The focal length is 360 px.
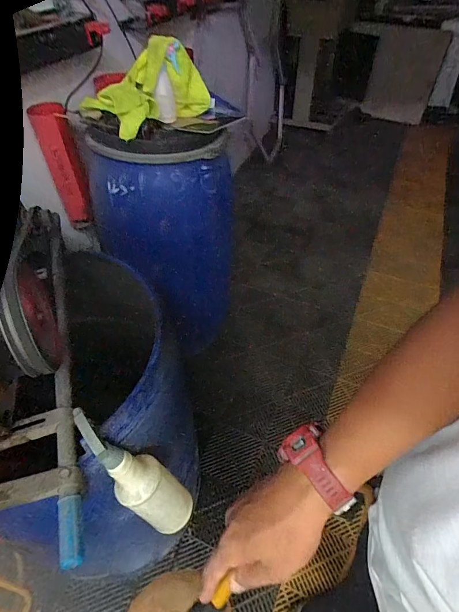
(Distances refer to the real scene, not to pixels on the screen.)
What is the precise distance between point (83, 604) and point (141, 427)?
795 millimetres

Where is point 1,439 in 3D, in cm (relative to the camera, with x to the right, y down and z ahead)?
(-34.5, 20.3, 54.6)

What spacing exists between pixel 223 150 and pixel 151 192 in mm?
297

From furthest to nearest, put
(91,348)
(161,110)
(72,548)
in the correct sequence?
(161,110) > (91,348) > (72,548)

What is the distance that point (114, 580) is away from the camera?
3.627 feet

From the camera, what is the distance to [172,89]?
1051mm

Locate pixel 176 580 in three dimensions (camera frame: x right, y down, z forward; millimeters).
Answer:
(-77, 403, 529)

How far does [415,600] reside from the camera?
13.90 inches

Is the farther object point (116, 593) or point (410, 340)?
point (116, 593)

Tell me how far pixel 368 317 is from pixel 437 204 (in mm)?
650

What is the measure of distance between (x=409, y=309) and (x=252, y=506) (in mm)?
1890

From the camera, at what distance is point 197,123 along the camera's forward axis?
1080 mm

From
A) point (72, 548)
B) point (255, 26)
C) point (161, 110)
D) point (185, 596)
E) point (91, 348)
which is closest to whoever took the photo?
point (72, 548)

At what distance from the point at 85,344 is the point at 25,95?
3.031 feet

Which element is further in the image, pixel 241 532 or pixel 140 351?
pixel 140 351

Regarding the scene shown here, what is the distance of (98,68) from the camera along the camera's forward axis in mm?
1235

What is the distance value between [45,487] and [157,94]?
991 mm

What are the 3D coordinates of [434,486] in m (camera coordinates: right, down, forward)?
(0.178, 0.157, 0.314)

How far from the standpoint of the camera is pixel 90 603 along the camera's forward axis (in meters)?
1.038

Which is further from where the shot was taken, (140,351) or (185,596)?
(140,351)

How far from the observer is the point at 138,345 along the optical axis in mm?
914

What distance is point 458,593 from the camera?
0.941ft

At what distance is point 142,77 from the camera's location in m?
0.997
